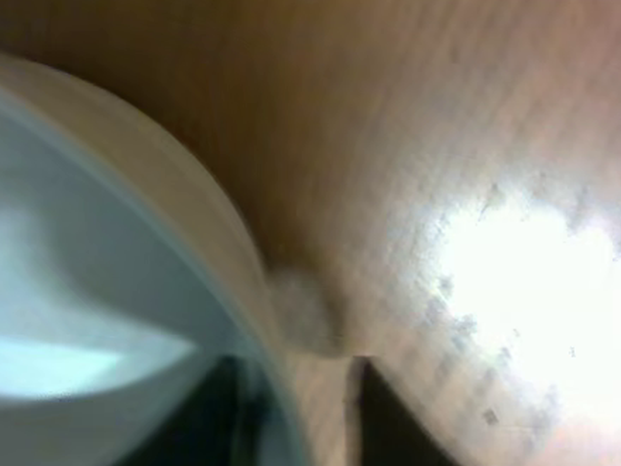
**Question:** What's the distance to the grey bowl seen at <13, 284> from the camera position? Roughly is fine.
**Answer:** Somewhere near 92 millimeters.

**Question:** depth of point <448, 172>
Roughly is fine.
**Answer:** Close to 87 millimeters.

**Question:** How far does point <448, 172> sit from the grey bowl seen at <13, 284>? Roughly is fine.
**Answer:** ~90 millimeters

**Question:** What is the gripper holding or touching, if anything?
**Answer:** Possibly the pale, round-edged dish; it's unclear.

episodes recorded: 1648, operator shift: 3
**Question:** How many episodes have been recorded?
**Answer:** 1648 episodes have been recorded.

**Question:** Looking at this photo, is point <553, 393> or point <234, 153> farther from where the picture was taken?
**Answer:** Point <553, 393> lies farther out.

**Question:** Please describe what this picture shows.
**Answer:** A blurry close-up shows part of a pale, round-edged dish on a brown wood-like surface, with a bright glare on the right and dark gripper tips at the bottom.

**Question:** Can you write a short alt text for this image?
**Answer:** Blurry close-up of a pale, curved dish rim on a shiny brown surface.

